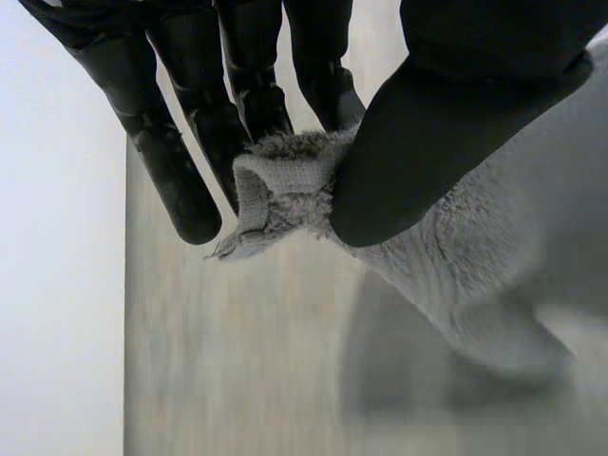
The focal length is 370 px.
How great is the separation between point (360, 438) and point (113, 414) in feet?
1.14

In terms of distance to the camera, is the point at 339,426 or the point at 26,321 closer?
the point at 26,321

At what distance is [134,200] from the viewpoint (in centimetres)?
62.2

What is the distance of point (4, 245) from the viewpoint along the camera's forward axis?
371mm

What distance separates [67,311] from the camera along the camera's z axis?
44.1 centimetres

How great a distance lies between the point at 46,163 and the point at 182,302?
27.0cm

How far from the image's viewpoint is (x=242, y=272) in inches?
23.51

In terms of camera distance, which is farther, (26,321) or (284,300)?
(284,300)

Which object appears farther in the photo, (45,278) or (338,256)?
(338,256)

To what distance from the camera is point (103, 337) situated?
0.50 m

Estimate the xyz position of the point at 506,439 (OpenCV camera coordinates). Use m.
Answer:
(0.289, 0.299, 0.529)

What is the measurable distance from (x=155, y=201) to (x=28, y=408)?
13.44 inches

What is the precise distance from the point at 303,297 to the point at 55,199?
36.0 centimetres

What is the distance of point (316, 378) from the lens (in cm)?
55.9

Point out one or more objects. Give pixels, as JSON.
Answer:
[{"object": "towel", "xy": [474, 257]}]

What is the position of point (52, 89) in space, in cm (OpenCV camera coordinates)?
(-31.8, -17.8, 46.6)

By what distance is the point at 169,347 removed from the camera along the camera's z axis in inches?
22.63

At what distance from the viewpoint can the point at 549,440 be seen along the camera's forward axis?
1.731 feet
